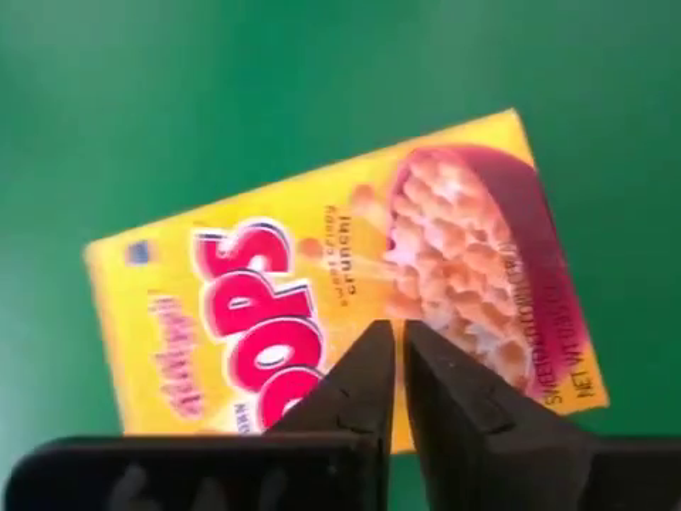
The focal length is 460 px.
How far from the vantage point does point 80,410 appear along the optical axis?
0.553 feet

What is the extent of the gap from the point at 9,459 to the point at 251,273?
0.447ft

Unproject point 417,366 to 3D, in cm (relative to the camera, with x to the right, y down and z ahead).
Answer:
(1.4, 2.1, 8.5)

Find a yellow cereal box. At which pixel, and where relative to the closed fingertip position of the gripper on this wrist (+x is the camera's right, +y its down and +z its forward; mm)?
[339, 290], offset (-14, -12, 0)

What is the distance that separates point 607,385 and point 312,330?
0.312 feet

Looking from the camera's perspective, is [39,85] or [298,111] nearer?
[298,111]

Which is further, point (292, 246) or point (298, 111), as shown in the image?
point (298, 111)

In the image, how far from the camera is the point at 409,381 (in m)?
0.092

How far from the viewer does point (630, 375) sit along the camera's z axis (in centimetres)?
13.6

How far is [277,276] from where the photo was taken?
0.113 metres

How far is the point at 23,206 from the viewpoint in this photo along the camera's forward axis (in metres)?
0.182

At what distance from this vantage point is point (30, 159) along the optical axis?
0.183 meters

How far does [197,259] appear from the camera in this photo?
0.117 m

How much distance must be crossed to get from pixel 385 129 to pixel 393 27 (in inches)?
1.47

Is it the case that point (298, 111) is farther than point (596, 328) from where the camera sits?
Yes

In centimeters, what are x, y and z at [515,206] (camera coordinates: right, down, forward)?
(4.0, -1.1, 10.4)

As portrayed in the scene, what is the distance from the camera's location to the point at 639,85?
145 millimetres

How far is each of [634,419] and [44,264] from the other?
211 mm
